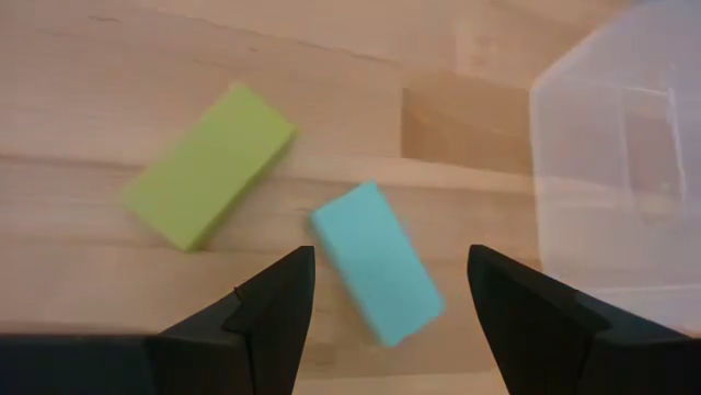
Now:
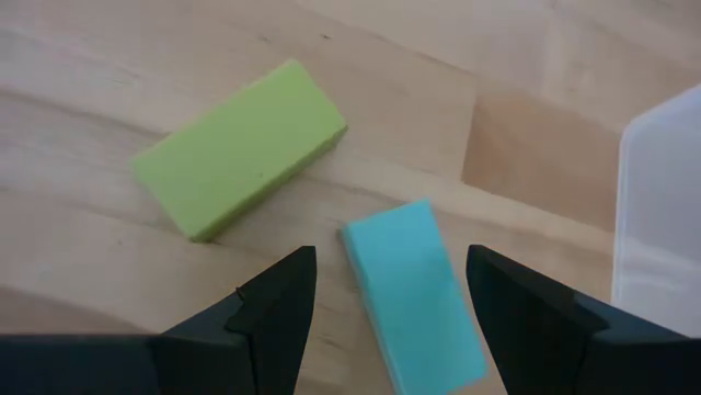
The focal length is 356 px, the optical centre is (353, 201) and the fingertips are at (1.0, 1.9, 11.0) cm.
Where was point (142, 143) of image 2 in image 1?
[126, 177]
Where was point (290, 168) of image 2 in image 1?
[254, 175]
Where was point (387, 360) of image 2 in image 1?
[366, 319]
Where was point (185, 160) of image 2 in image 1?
[167, 187]
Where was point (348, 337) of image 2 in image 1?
[331, 305]
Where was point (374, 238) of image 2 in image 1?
[338, 221]
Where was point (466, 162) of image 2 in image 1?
[402, 140]
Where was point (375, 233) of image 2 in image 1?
[337, 216]
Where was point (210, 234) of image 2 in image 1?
[201, 243]
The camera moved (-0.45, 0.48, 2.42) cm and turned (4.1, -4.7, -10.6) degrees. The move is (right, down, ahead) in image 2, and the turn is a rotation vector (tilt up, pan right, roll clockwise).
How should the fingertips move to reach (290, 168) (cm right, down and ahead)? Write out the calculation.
Same point in image 1: (254, 175)
Lens distortion: small
Corrected for the turn = (254, 175) rotated by (-4.1, 4.7, 10.6) degrees = (289, 186)
Parallax in y = 186 - 168 = 18 px
Pixels from centre = 186 - 201 = -15 px
Depth = (focal length * move down - pixels from centre * move ahead) / parallax = (356 * 0.48 - (-15) * 2.42) / 18 = (170.88 - (-36.3)) / 18 = 207.18 / 18 = 11.5 cm
Right of the camera = (x - centre x) * depth / focal length = (290 - 353) * 11.5 / 356 = -2.0 cm
Down from the camera = (y - centre y) * depth / focal length = (168 - 201) * 11.5 / 356 = -1.1 cm
From the fingertips = (right, down, depth) - fingertips = (-2.0, -1.1, 11.5) - (1.0, 1.9, 11.0) = (-3.0, -3.0, 0.5) cm
Between the fingers? no
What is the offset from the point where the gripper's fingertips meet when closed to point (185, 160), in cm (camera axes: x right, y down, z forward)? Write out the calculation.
Same point in image 1: (167, 187)
Lens distortion: small
Corrected for the turn = (167, 187) rotated by (-4.1, 4.7, 10.6) degrees = (206, 182)
Parallax in y = 182 - 160 = 22 px
Pixels from centre = 182 - 201 = -19 px
Depth = (focal length * move down - pixels from centre * move ahead) / parallax = (356 * 0.48 - (-19) * 2.42) / 22 = (170.88 - (-45.98)) / 22 = 216.86 / 22 = 9.9 cm
Right of the camera = (x - centre x) * depth / focal length = (185 - 353) * 9.9 / 356 = -4.7 cm
Down from the camera = (y - centre y) * depth / focal length = (160 - 201) * 9.9 / 356 = -1.1 cm
From the fingertips = (right, down, depth) - fingertips = (-4.7, -1.1, 9.9) - (1.0, 1.9, 11.0) = (-5.7, -3.0, -1.1) cm
Between the fingers? no
